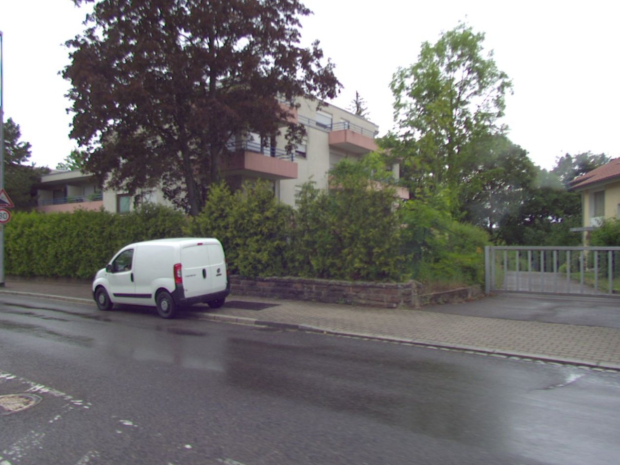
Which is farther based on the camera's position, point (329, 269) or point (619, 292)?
point (619, 292)

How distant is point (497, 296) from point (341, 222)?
14.9 feet

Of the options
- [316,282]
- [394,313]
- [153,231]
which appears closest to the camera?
[394,313]

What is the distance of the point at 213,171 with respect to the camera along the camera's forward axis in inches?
894

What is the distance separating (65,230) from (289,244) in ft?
36.3

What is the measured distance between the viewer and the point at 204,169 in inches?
805

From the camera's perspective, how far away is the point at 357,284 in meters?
11.4

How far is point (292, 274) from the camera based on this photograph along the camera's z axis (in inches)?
518

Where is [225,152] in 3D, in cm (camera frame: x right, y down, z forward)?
(-376, -345, 2143)

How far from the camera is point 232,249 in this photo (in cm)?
1379

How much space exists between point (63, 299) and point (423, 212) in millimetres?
11074

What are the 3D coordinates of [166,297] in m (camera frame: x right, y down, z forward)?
(-3.16, 1.40, 10.47)

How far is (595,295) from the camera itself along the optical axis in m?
12.1

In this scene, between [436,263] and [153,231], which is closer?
[436,263]

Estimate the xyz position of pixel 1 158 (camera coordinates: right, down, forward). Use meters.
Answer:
(-24.10, -5.65, 36.57)

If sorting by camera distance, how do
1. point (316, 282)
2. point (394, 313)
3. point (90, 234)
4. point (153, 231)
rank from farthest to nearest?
point (90, 234) → point (153, 231) → point (316, 282) → point (394, 313)

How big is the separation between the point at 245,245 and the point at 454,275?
18.4 ft

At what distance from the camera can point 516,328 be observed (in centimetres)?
851

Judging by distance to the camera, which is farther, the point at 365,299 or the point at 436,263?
the point at 436,263

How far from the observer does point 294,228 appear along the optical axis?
42.8 ft

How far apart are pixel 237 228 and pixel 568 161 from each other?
6222 cm

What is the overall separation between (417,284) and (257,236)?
444cm

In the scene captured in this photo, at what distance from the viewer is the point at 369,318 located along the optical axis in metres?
9.72
